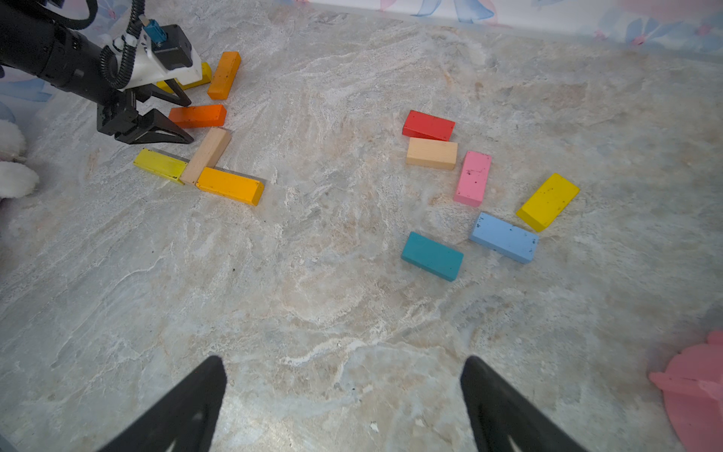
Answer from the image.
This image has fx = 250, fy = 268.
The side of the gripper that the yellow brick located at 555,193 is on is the right.
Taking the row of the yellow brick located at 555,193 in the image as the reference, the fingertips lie below it.
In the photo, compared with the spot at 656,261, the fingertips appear lower.
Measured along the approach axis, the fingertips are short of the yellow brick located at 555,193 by 8.1in.
